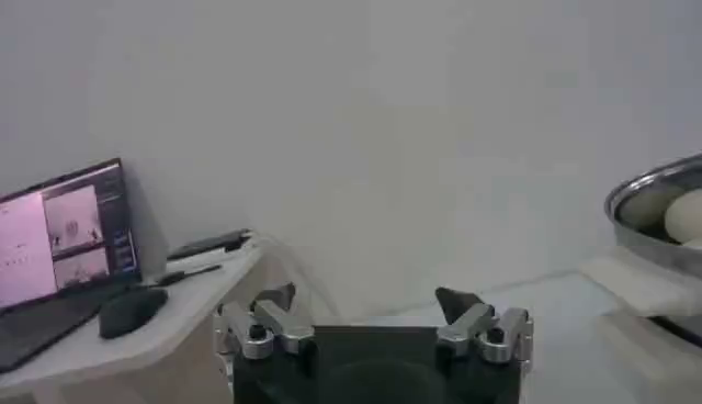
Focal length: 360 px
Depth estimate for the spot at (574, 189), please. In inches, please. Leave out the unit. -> 24.5
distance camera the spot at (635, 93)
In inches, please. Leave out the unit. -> 22.3
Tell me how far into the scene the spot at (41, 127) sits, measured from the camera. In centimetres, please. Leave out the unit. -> 75.5
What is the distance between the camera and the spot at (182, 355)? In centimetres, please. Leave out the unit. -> 83.1
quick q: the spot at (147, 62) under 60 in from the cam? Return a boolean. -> True
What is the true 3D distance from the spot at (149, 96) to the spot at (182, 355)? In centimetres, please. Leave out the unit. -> 57.5
